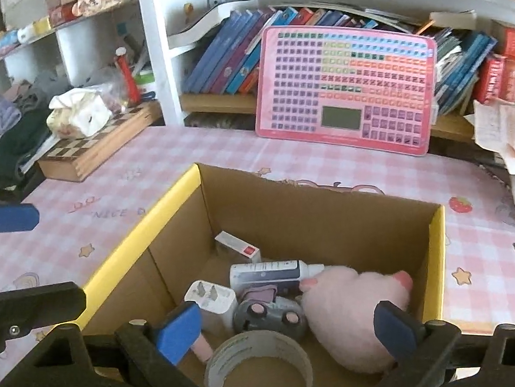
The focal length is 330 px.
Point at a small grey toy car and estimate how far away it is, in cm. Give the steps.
Pixel: (271, 315)
Opposite edges: (234, 311), (306, 321)
Apparent size = √((306 - 234)² + (321 - 311)²) = 73 px
Actual size ≈ 6.3 cm
Depth = focal length · actual size / apparent size = 330 · 6.3 / 73 = 28.5 cm
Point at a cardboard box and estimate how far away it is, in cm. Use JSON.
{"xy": [436, 252], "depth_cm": 22.2}
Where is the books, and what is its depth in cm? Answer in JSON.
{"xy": [227, 54], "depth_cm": 62.1}
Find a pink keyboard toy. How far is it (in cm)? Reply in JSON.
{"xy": [345, 91], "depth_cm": 53.1}
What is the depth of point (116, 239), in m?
0.42
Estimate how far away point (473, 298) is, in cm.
31.6
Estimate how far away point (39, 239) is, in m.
0.43
